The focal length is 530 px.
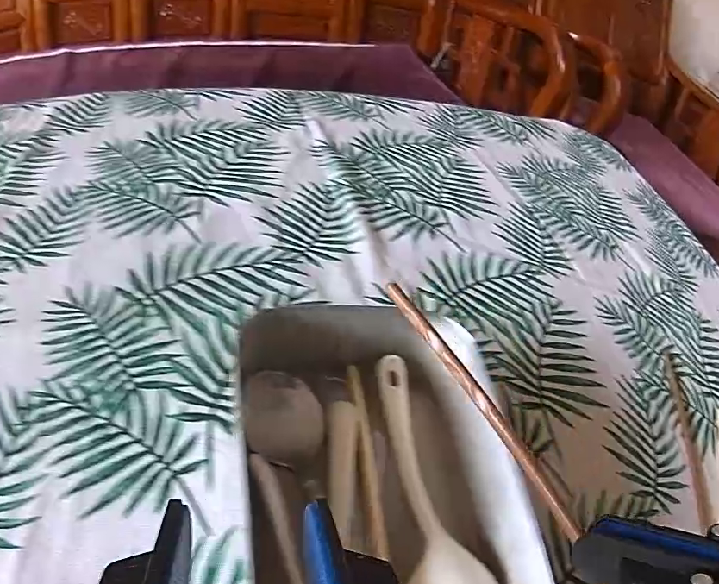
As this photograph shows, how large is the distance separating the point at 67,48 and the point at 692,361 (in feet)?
4.00

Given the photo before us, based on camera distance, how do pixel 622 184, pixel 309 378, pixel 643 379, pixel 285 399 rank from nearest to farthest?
pixel 285 399 → pixel 309 378 → pixel 643 379 → pixel 622 184

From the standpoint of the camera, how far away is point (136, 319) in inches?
11.69

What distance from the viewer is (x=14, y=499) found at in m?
0.20

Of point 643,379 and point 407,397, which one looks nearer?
point 407,397

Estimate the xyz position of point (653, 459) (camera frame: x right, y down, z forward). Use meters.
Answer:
(0.210, 0.102, 0.315)

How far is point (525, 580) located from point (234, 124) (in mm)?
470

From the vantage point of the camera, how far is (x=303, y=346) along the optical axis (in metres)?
0.27

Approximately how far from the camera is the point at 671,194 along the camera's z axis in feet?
3.11

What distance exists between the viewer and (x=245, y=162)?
455 mm

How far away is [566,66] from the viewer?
0.74 m

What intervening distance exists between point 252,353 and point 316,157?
0.28 m

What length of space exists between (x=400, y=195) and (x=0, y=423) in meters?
0.36

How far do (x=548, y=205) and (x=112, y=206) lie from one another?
0.42m

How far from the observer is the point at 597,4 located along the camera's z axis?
1.25 m

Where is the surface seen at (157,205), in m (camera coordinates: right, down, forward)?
(-0.152, -0.070, 0.385)

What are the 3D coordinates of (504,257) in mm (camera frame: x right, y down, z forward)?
(122, -31, 433)

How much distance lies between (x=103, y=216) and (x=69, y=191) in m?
0.05

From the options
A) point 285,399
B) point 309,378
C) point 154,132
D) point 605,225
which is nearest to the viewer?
point 285,399

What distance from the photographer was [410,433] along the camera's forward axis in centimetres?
27.8

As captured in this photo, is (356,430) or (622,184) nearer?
(356,430)

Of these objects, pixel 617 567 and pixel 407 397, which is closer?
pixel 617 567

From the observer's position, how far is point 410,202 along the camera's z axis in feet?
1.51
